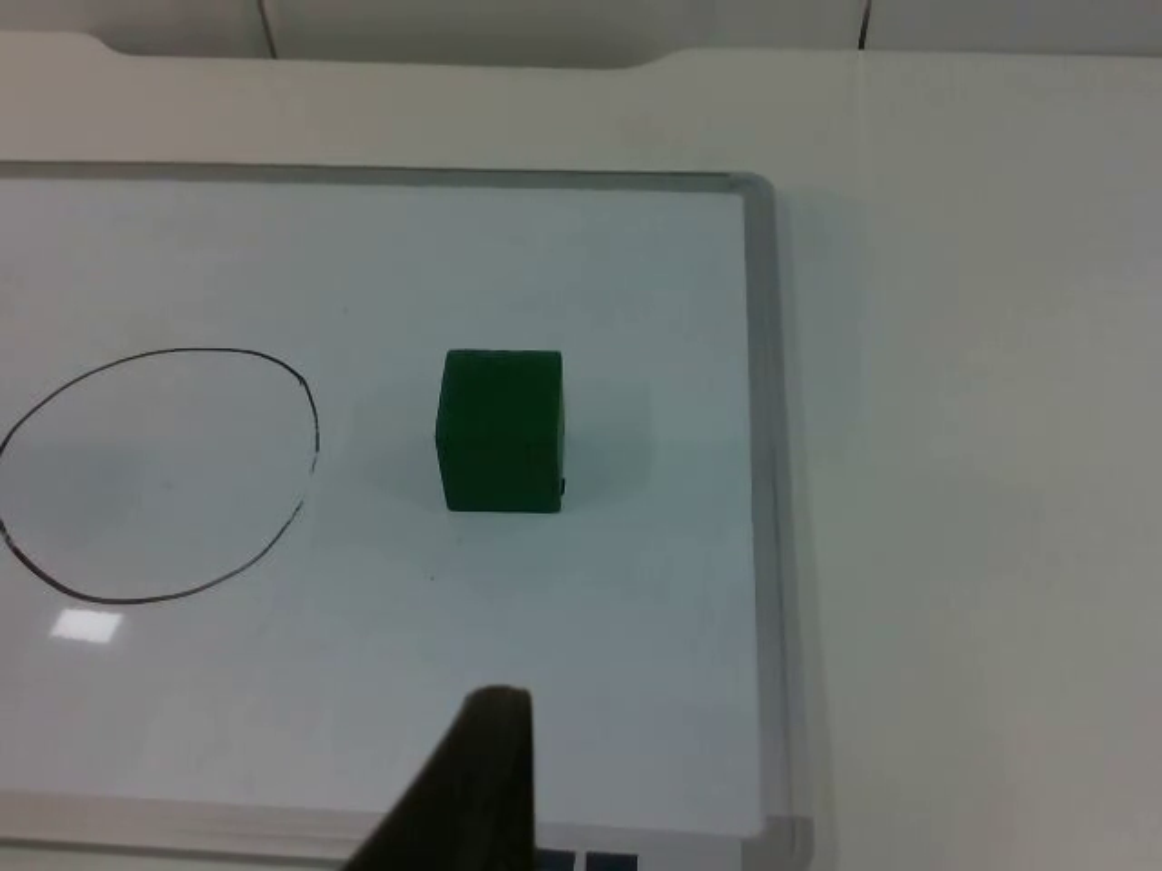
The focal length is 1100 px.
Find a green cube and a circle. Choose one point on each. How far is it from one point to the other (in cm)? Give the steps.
Green cube: at (502, 398), depth ≈ 43.9 cm
Circle: at (155, 476), depth ≈ 49.0 cm
Difference in the image plane ≈ 15.9 cm
Depth difference = 49.0 - 43.9 = 5.1 cm
Total distance = √(difference in the image plane² + depth difference²) = √(15.9² + 5.1²) = 16.7 cm
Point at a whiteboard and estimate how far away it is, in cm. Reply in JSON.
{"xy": [300, 685], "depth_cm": 42.1}
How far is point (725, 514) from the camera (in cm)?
46.4
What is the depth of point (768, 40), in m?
0.719
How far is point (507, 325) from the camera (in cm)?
54.3
